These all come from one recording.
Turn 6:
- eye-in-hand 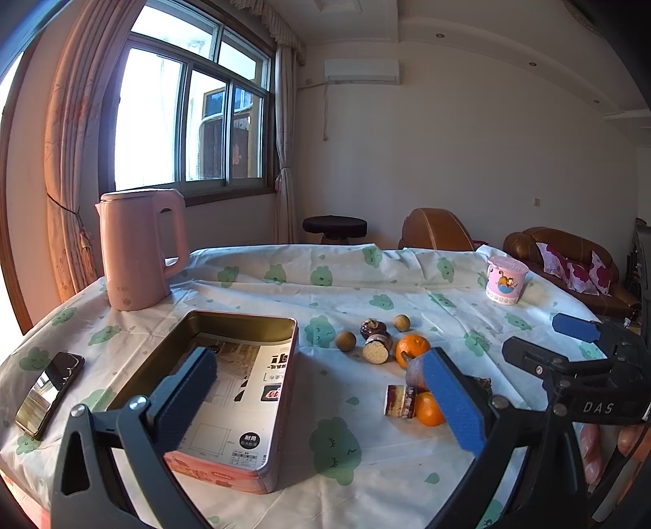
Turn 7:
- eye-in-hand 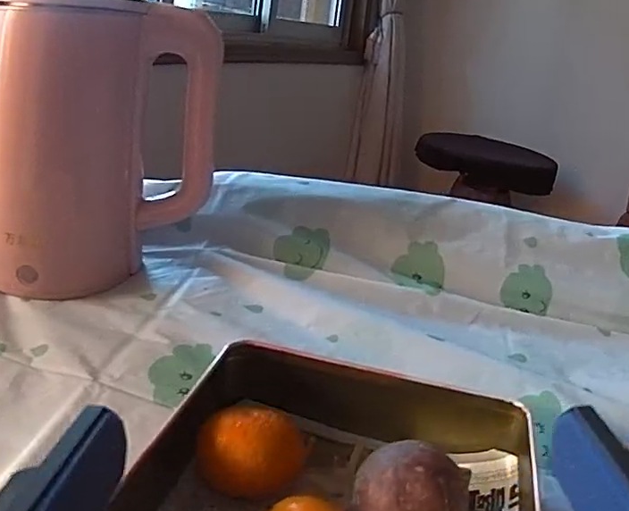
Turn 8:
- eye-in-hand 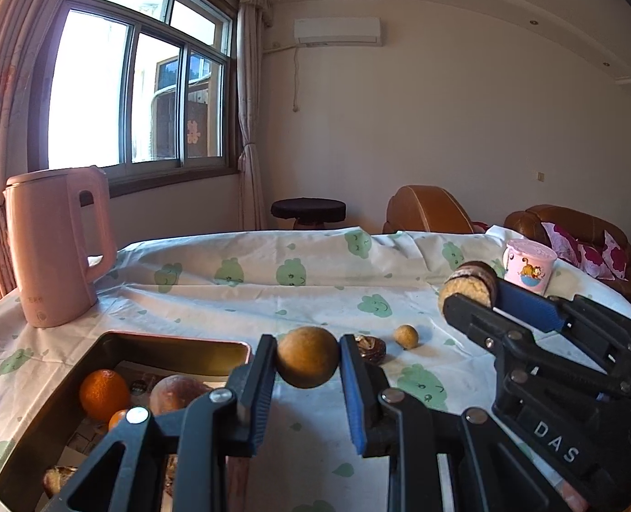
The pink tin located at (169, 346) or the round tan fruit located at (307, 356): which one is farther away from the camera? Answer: pink tin
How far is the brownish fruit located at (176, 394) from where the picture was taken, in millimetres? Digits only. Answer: 150
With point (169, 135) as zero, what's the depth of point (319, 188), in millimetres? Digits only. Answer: 991
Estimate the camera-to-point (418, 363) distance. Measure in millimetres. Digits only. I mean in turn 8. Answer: 249
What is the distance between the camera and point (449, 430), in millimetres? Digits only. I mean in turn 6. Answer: 184
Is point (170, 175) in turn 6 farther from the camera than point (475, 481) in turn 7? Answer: Yes
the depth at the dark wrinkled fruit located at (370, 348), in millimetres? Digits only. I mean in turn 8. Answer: 246
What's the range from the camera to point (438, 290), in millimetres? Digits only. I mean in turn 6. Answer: 487
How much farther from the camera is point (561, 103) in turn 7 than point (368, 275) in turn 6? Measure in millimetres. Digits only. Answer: 1773
